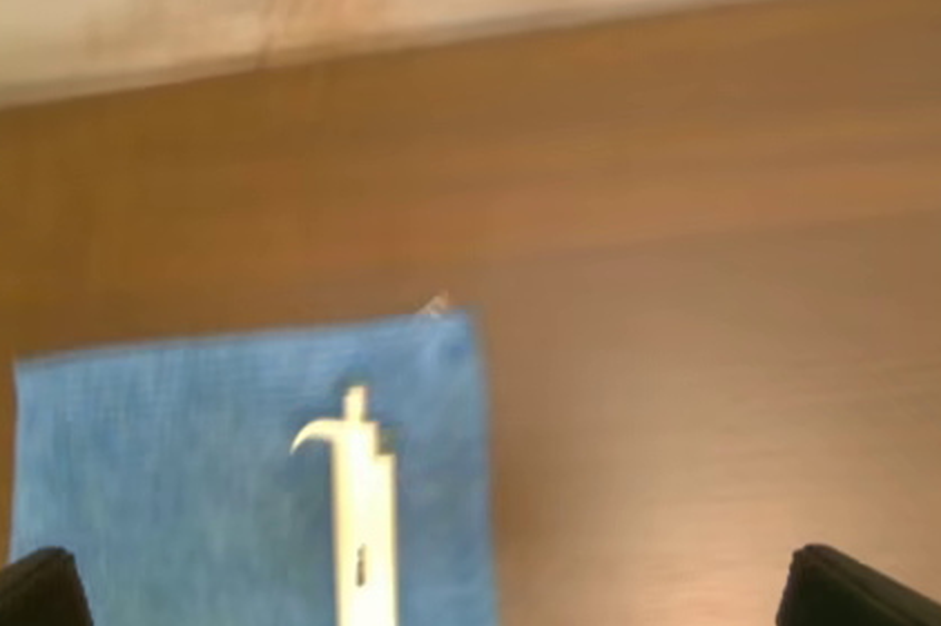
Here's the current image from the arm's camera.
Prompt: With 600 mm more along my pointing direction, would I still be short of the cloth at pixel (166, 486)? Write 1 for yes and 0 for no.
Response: 0

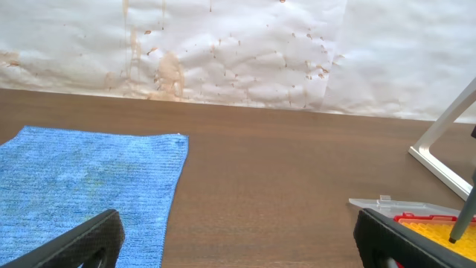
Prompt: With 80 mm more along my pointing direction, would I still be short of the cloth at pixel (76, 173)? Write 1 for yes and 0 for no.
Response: 1

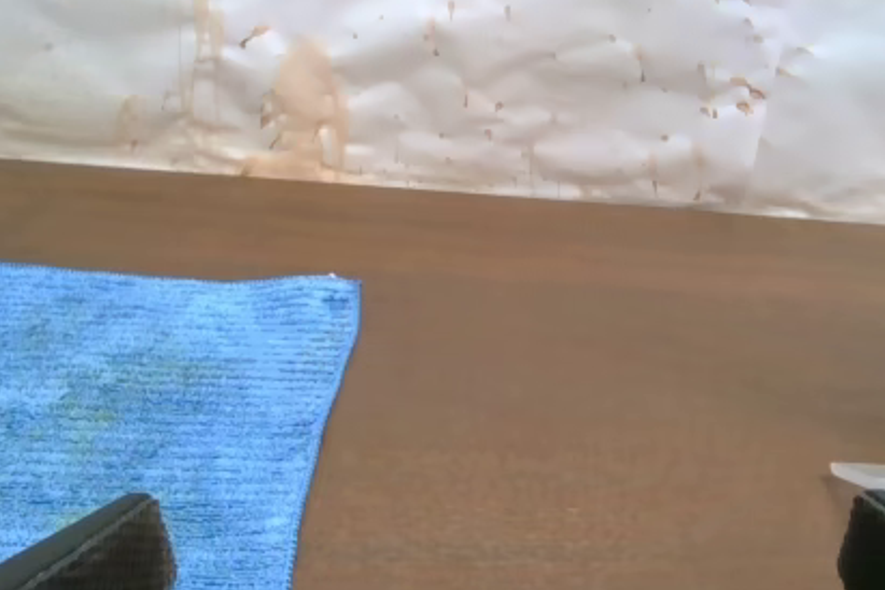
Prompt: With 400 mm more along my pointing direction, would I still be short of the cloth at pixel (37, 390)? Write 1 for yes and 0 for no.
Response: 0

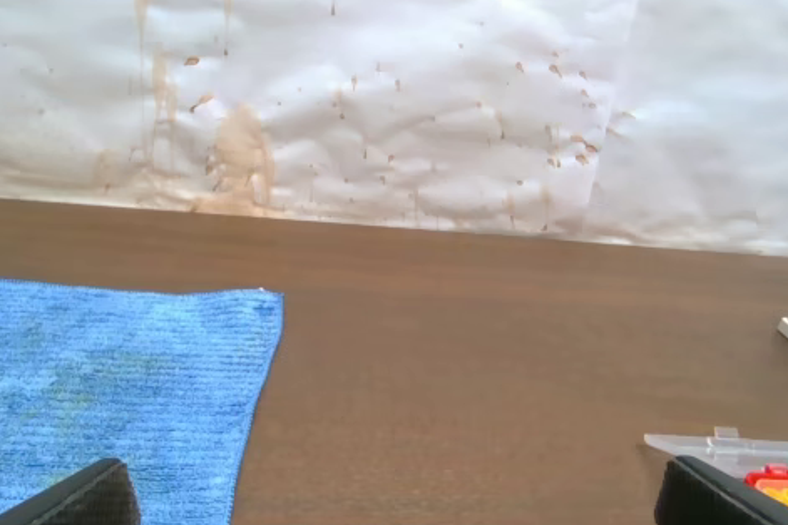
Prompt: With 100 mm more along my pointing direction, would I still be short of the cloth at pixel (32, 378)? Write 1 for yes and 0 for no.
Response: 1

